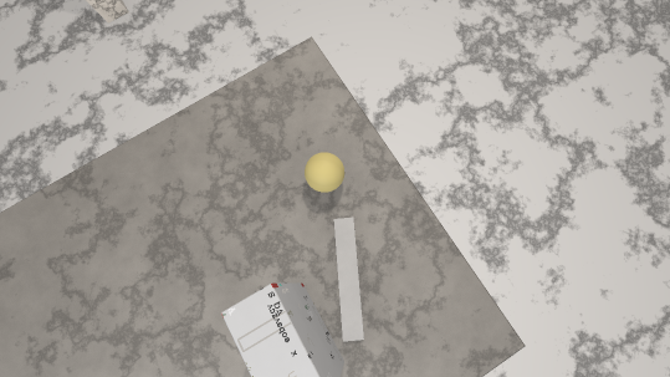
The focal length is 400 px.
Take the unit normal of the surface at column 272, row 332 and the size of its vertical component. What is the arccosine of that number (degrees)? roughly 0 deg
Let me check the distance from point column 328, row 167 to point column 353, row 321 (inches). roughly 8.3 inches
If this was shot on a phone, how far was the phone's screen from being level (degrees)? roughly 14 deg
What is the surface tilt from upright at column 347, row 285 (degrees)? roughly 90 deg
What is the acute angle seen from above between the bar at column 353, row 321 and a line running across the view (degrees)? roughly 86 deg
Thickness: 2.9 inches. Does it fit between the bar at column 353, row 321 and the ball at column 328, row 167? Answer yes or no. no
